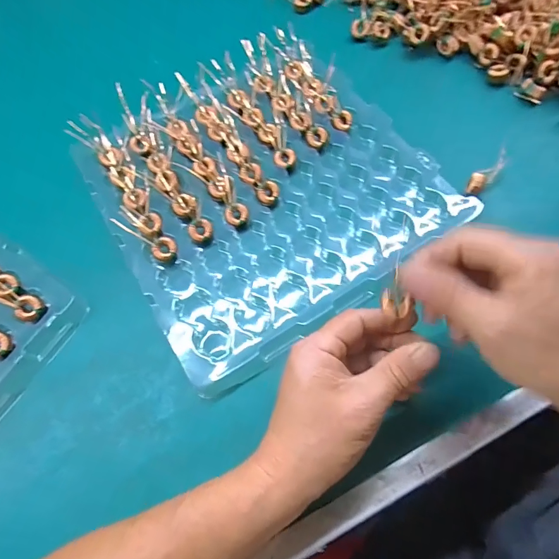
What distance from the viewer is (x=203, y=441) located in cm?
29.4

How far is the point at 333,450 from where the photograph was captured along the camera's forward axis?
22.6 centimetres

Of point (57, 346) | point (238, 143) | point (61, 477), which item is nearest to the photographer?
point (61, 477)

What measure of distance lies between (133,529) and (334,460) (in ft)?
0.403

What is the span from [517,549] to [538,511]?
3.8 centimetres

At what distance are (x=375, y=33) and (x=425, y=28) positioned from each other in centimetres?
5.5

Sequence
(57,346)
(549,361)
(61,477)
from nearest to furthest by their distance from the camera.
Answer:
(549,361) < (61,477) < (57,346)

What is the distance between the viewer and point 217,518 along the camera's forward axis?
0.714 feet

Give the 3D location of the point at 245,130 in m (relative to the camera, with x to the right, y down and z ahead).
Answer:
(-0.035, -0.151, 0.391)

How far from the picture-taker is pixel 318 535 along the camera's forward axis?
259 millimetres

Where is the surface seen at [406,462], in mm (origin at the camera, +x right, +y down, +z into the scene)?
(91, 131, 276)

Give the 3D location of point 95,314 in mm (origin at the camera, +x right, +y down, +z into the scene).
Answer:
(-158, 30, 332)

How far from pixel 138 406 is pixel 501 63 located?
493mm

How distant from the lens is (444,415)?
294mm

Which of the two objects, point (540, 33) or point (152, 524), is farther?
point (540, 33)

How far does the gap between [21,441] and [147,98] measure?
0.333 meters

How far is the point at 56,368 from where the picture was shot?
0.318m

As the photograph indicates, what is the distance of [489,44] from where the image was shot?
1.370ft

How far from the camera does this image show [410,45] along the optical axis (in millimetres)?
451

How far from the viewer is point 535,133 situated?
39.4 cm

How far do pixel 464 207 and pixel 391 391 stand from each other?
19.7cm

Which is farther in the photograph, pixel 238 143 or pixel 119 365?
pixel 238 143

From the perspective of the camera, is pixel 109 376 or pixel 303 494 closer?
pixel 303 494
